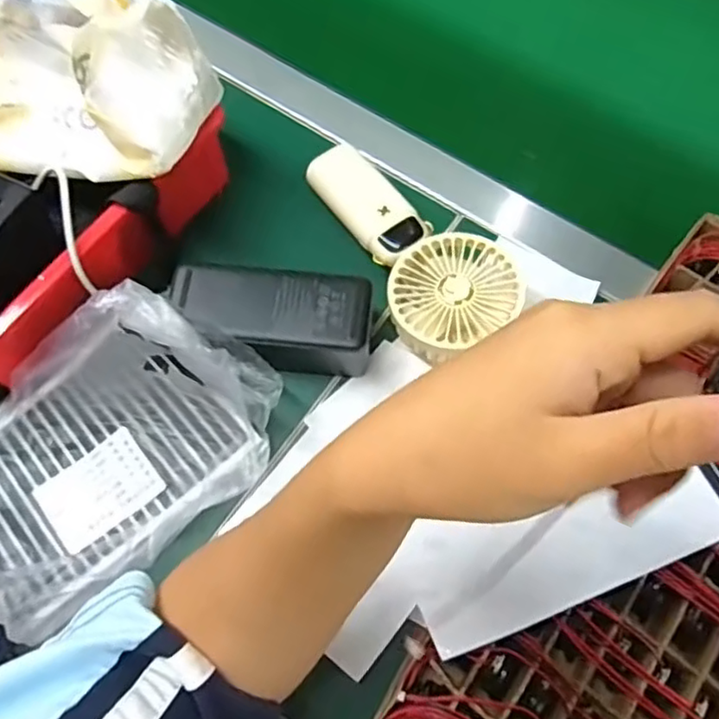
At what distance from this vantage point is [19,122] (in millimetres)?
443

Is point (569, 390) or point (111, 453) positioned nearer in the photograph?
point (569, 390)

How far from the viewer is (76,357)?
0.42 meters

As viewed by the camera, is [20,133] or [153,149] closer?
[153,149]

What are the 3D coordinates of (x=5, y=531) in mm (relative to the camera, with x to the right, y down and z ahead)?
(-217, 106, 395)

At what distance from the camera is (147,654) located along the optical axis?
27.4 cm

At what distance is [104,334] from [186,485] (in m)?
0.11

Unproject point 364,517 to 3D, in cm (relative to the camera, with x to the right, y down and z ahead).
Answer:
(0.1, 5.1, 20.6)

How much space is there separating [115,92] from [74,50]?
2.8 cm

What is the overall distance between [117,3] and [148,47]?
0.03 m

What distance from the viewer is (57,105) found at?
1.390 feet

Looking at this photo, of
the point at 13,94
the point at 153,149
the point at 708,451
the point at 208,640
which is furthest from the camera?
the point at 13,94

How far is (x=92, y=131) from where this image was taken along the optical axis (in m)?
0.41

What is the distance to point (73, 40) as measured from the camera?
36.7 cm

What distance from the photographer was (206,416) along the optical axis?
0.41 meters

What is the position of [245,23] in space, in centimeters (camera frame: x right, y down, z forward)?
(-28.5, -83.7, 165.2)

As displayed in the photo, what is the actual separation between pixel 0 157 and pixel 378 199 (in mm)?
260

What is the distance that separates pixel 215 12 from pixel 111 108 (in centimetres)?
141.2

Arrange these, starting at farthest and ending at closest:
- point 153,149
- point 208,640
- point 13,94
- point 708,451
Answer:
1. point 13,94
2. point 153,149
3. point 208,640
4. point 708,451

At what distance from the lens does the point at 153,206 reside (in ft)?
1.42

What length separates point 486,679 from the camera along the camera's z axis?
0.35 metres

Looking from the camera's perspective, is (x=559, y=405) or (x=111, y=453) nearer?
(x=559, y=405)

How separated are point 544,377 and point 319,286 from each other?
257 millimetres
